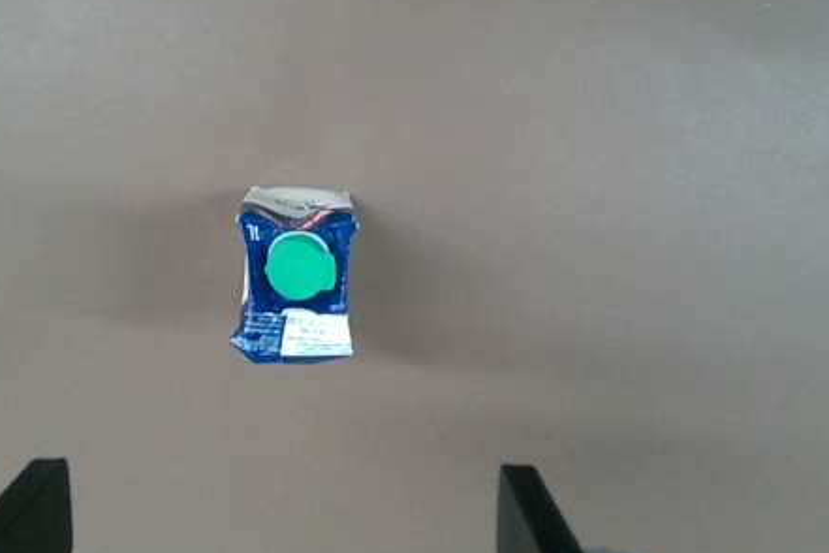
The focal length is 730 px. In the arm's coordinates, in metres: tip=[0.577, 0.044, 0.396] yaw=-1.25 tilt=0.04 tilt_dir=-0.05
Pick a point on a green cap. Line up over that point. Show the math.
Green cap: at (299, 269)
Spot straight below the gripper: (307, 308)
Gap right in the image ≈ -0.003 m
Gap up in the image ≈ 0.020 m
Image right, in the arm's axes = (cos(yaw), sin(yaw)) = (cos(-1.25), sin(-1.25)) = (0.315, -0.949)
Image up, in the arm's axes = (-sin(yaw), cos(yaw)) = (0.949, 0.315)
Move = gap right · image right + gap up · image up = -0.003 · (0.315, -0.949) + 0.020 · (0.949, 0.315) = (0.018, 0.009) m
New position = tip + move = (0.577, 0.044) + (0.018, 0.009) = (0.595, 0.053) m
Distance to move = √(0.018² + 0.009²) = 0.02012 m
Lined up already (within 0.02 m)? 0.02012 ≥ 0.02, so no
